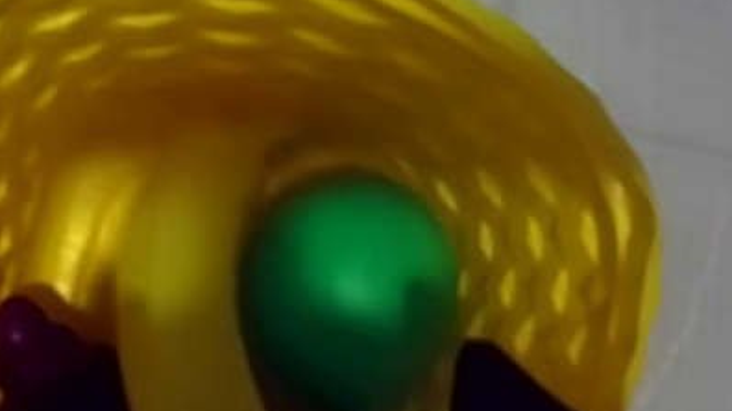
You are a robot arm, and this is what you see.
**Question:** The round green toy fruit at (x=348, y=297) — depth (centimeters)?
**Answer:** 18.6

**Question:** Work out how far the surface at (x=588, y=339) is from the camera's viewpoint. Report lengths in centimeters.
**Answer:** 18.1

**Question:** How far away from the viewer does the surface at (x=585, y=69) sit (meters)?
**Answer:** 0.273

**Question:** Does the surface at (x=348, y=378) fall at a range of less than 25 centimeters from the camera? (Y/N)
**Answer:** Y.

